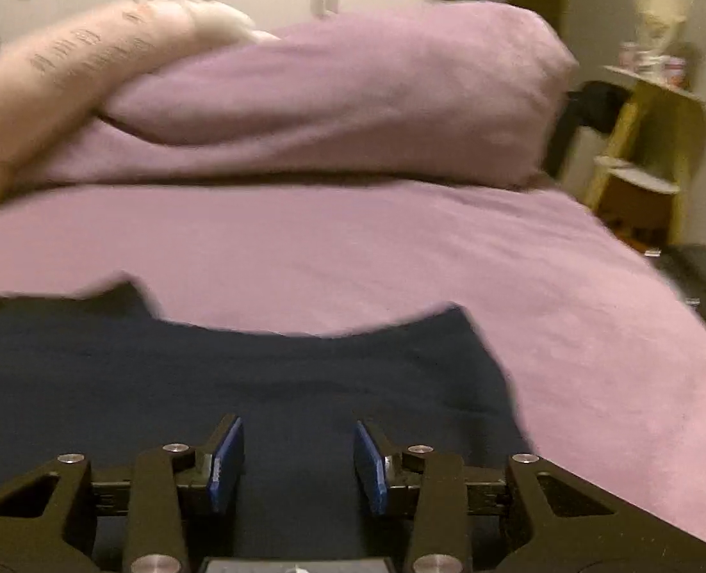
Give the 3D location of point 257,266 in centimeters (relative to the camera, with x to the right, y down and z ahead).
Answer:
(-7.4, -1.6, 36.9)

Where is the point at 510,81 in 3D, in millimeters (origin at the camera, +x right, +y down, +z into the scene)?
(195, -248, 525)

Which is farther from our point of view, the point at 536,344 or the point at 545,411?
the point at 536,344

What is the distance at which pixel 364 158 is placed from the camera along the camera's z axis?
21.11 inches

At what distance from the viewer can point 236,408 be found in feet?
0.558

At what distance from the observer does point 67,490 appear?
67 millimetres

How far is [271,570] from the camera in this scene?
0.179 feet

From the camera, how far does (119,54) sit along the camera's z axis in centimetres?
51.3

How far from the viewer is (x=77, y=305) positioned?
9.47 inches

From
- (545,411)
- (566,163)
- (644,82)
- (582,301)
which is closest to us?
(545,411)

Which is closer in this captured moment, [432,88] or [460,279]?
[460,279]

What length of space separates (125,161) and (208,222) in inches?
7.26

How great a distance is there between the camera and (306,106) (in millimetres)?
507

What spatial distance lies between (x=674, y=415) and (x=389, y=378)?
0.689 feet

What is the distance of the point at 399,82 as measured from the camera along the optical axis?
508 millimetres

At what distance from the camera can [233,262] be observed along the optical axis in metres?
0.374

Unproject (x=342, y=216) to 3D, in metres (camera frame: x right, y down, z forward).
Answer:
(-0.010, -0.067, 0.458)

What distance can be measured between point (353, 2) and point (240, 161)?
1688 millimetres

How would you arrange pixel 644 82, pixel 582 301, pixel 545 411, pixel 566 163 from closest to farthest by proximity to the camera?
1. pixel 545 411
2. pixel 582 301
3. pixel 644 82
4. pixel 566 163

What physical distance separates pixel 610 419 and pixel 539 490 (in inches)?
8.43

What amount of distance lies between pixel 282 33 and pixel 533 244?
435 millimetres

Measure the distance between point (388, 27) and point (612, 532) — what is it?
59.8cm

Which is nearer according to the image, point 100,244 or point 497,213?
point 100,244
